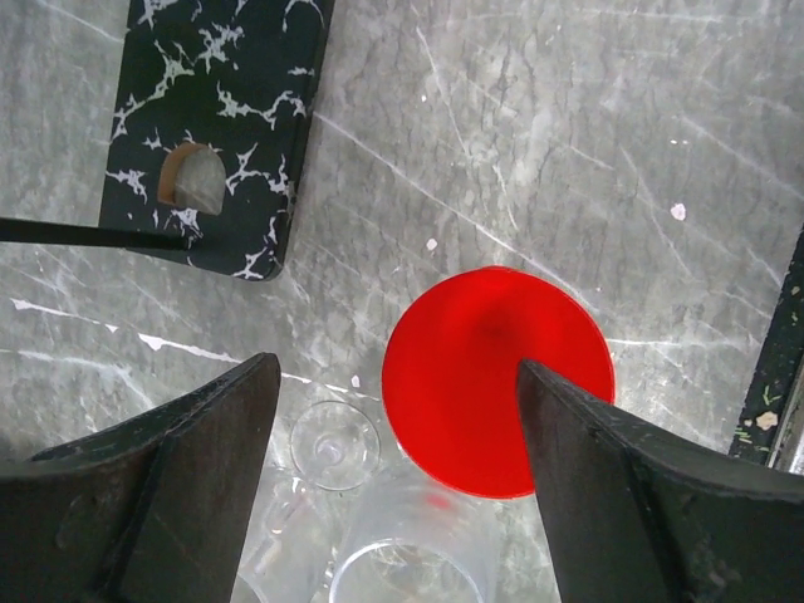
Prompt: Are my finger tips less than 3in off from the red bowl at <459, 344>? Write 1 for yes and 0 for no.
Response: 1

